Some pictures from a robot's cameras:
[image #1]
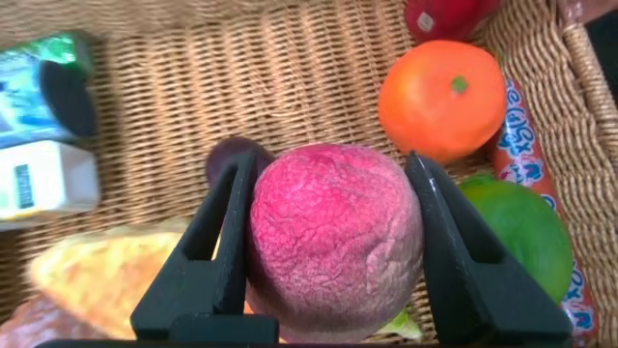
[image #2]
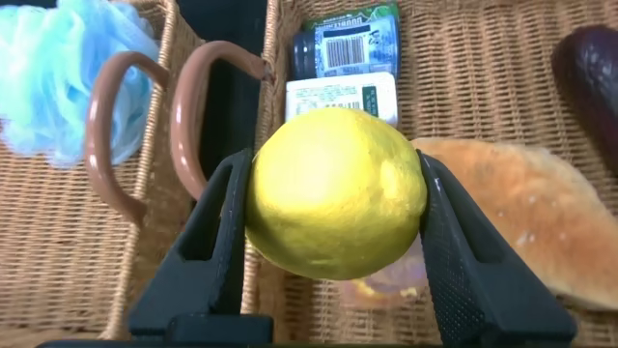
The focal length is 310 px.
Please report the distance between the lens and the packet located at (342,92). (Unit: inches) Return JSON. {"value_in": 8.8}
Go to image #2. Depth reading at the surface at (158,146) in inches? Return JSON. {"value_in": 9.0}
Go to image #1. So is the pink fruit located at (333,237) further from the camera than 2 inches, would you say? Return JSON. {"value": true}
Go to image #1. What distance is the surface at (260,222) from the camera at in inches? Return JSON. {"value_in": 3.9}
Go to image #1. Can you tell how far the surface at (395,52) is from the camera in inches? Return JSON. {"value_in": 9.1}
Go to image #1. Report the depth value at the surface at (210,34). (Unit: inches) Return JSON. {"value_in": 9.1}
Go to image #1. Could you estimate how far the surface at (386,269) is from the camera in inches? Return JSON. {"value_in": 3.7}
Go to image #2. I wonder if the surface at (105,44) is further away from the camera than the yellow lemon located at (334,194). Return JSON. {"value": true}
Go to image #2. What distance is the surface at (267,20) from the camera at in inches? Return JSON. {"value_in": 9.0}
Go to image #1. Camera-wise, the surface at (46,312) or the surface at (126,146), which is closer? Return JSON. {"value": "surface at (46,312)"}
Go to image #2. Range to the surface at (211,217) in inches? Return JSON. {"value_in": 4.0}
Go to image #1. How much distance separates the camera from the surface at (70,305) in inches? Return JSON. {"value_in": 5.8}
